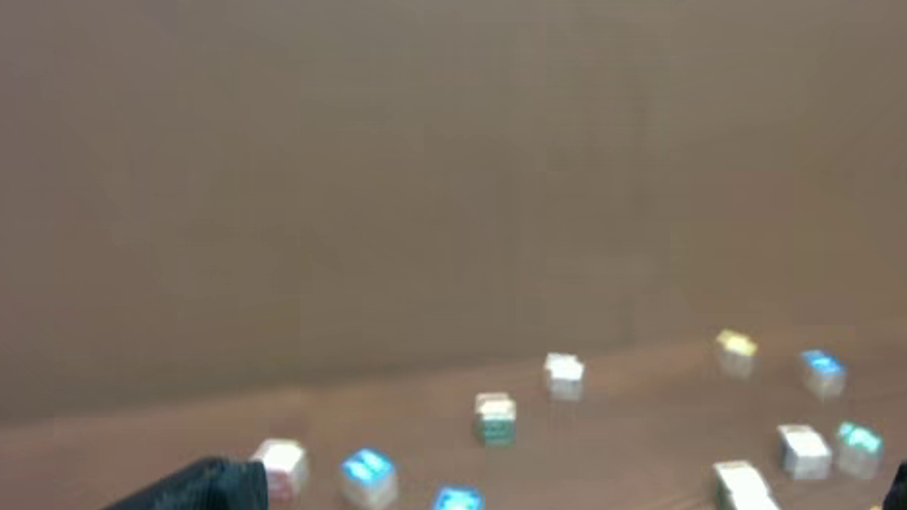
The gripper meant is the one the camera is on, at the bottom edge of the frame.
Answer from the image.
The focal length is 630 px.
The straight-line distance between the gripper tips and the trio at <750, 507> is 44 cm.
